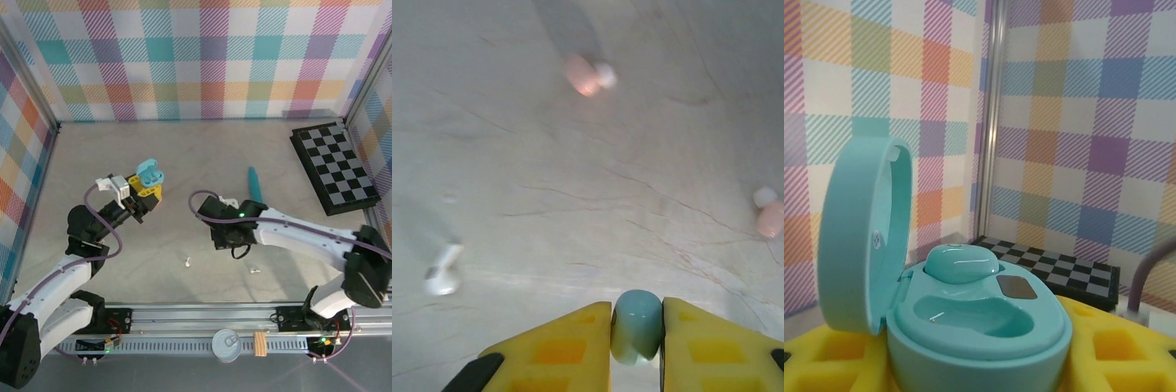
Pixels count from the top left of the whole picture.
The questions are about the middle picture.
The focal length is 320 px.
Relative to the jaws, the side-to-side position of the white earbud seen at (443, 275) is 11.5 cm to the left.
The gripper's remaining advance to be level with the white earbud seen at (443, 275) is 8.2 cm.
